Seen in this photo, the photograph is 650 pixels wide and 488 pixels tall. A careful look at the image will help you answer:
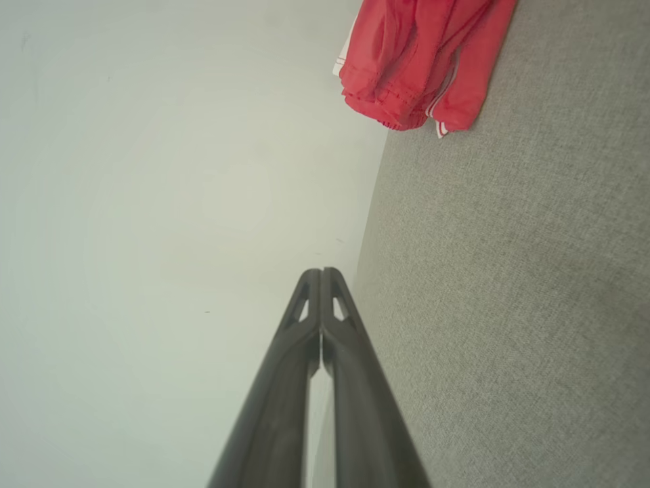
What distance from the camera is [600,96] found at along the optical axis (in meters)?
0.14

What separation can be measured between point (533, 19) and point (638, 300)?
0.17 meters

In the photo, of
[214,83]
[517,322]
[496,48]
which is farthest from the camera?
[214,83]

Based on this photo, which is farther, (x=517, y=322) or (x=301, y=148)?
(x=301, y=148)

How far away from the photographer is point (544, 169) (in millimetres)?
167

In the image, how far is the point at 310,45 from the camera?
547 mm

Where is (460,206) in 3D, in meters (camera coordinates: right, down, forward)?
(0.095, -0.026, 0.232)

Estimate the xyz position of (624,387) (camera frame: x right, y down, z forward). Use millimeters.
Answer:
(111, 53, 112)

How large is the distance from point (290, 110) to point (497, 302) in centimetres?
49.3

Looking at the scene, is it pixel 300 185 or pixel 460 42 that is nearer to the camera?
pixel 460 42

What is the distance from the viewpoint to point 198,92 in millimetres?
550

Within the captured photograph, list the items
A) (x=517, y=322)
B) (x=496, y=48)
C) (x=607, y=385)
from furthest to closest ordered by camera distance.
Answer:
1. (x=496, y=48)
2. (x=517, y=322)
3. (x=607, y=385)

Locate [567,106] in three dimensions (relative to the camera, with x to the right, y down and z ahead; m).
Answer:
(0.118, -0.067, 0.160)

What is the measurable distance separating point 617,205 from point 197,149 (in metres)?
0.57

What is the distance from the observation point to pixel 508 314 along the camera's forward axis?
17.2cm

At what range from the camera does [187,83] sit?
0.54 meters

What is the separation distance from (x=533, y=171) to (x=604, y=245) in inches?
2.32

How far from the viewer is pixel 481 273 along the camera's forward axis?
198mm

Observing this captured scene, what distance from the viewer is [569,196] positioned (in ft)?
0.49

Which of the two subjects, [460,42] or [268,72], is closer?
[460,42]

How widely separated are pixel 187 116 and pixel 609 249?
22.98 inches

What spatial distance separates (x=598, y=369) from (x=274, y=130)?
1.814 ft

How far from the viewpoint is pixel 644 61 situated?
4.96 inches
